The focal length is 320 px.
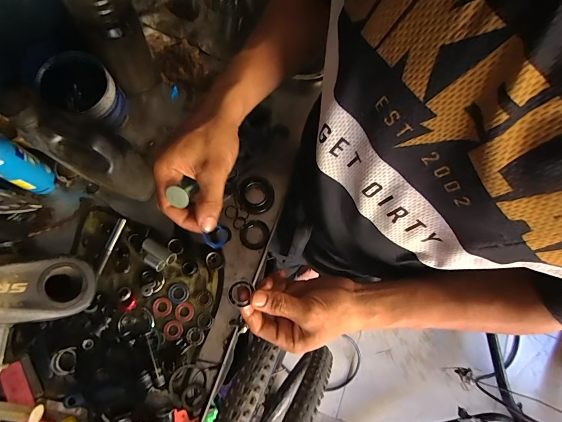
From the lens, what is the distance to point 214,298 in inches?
19.74

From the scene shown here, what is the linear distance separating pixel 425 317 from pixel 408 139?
217mm

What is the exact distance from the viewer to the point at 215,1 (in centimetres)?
63.2

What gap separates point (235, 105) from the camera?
32.8 centimetres

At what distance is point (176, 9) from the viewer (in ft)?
2.032

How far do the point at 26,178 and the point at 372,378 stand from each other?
1411 mm

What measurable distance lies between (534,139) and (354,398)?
4.535 feet

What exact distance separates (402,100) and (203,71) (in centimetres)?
47.1

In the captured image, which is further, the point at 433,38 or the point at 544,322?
the point at 544,322

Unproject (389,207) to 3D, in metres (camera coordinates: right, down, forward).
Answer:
(0.105, -0.004, 0.313)

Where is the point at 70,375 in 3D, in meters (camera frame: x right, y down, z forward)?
(-0.300, 0.235, 0.459)

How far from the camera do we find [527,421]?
1092 millimetres

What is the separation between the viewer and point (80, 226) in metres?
0.515

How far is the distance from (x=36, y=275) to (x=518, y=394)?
5.315 ft

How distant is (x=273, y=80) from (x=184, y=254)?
0.293m

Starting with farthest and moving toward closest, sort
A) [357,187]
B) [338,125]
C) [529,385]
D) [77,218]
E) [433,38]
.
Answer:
[529,385], [77,218], [357,187], [338,125], [433,38]

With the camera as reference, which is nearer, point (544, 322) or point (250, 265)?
point (544, 322)

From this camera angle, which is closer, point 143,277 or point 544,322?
point 544,322

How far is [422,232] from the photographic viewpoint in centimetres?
31.4

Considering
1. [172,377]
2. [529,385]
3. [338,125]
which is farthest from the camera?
[529,385]

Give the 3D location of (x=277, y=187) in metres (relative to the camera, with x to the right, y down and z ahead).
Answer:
(-0.006, -0.041, 0.575)

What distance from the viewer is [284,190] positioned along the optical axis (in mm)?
580

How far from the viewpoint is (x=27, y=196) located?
506mm
